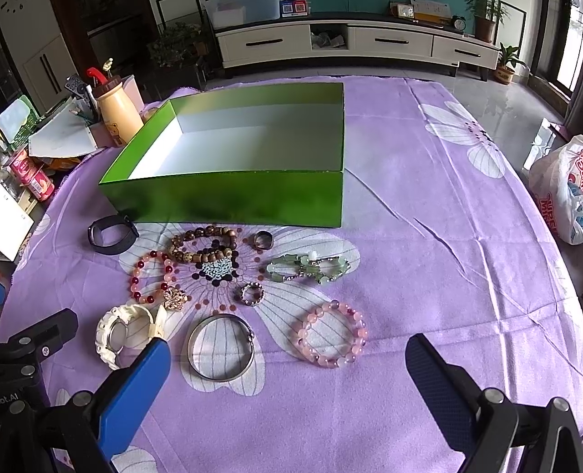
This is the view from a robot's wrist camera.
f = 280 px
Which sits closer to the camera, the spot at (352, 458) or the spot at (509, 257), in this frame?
In the depth comparison of the spot at (352, 458) and the spot at (509, 257), the closer one is the spot at (352, 458).
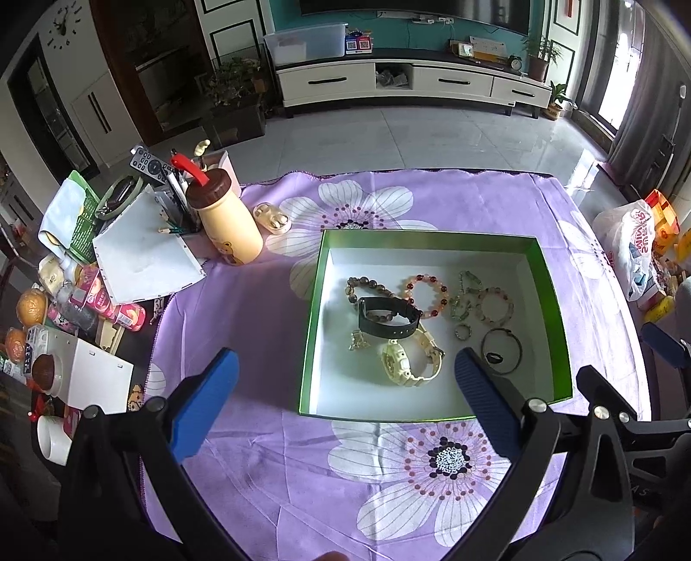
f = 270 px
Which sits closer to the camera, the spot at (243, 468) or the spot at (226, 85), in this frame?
In the depth comparison of the spot at (243, 468) and the spot at (226, 85), the closer one is the spot at (243, 468).
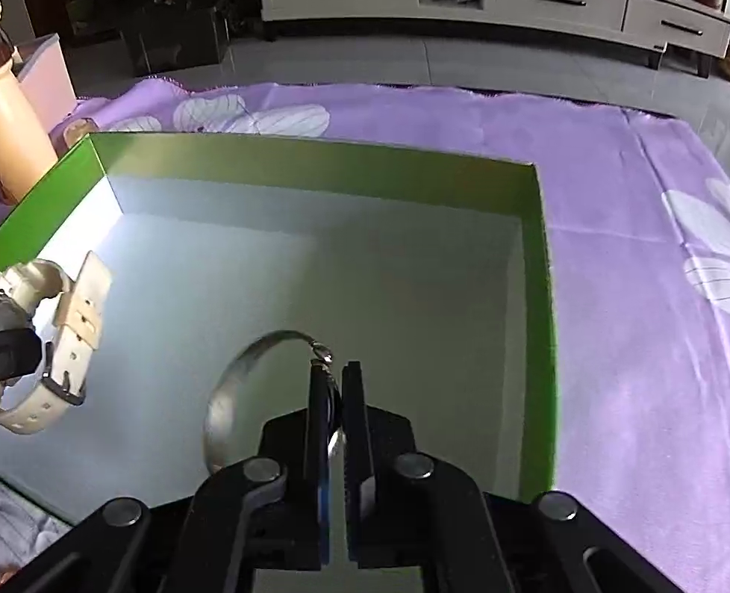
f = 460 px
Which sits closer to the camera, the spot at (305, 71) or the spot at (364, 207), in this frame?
In the depth comparison of the spot at (305, 71) and the spot at (364, 207), the closer one is the spot at (364, 207).
